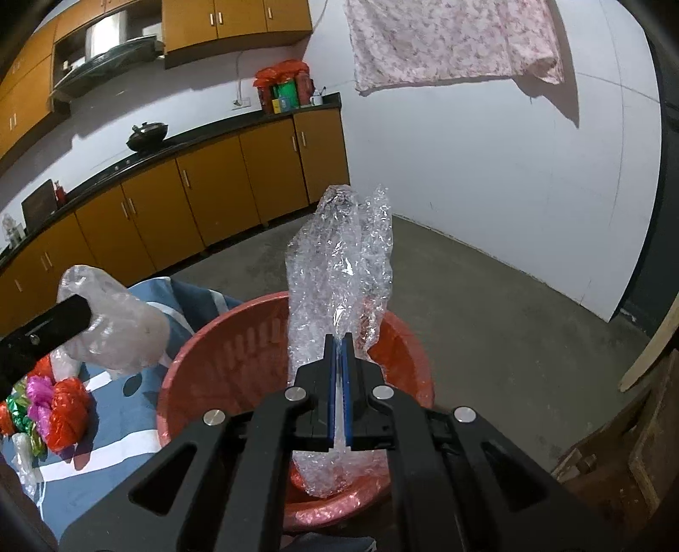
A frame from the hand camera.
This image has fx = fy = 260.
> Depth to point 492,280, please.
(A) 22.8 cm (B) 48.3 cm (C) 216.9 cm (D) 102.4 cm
(D)
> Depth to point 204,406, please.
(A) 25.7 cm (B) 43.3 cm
(A)
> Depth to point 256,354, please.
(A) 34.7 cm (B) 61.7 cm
(A)
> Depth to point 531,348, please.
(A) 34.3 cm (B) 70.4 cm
(B)
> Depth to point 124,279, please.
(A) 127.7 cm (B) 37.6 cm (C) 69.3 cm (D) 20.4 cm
(A)
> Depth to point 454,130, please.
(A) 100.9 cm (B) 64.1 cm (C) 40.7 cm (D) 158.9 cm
(A)
